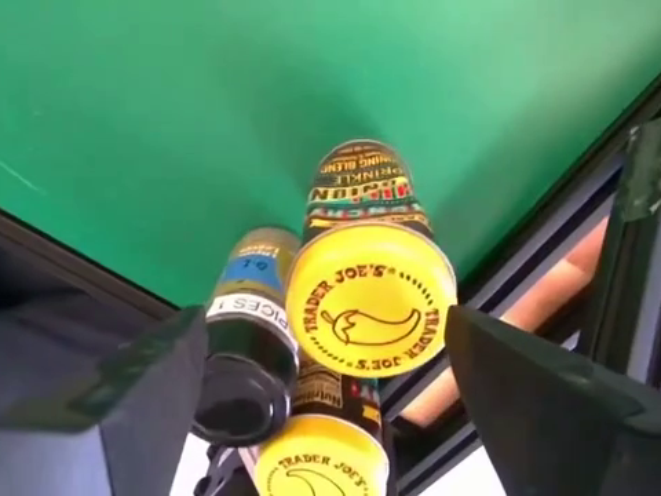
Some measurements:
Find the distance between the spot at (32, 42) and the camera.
20.0 centimeters.
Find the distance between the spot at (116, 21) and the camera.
19.5 centimeters.
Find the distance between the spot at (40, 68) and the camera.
20.6 centimeters.
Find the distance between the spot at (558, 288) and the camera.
25.0 centimeters.
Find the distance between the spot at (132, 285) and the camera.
26.4 centimeters.
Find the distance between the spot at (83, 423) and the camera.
4.0 centimeters.
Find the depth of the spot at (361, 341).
13.7 centimeters.
